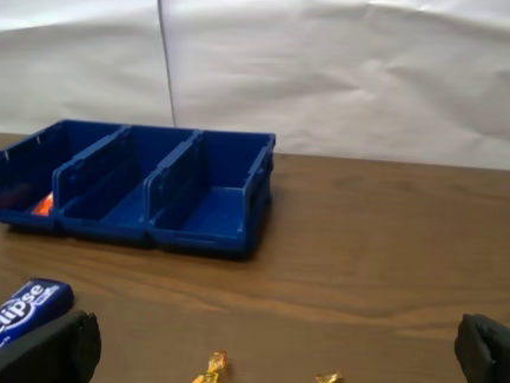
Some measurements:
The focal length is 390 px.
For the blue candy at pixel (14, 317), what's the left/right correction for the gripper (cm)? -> Something like 20.1 centimeters to the left.
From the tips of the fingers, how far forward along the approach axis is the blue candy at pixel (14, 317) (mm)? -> Something like 130 millimeters.
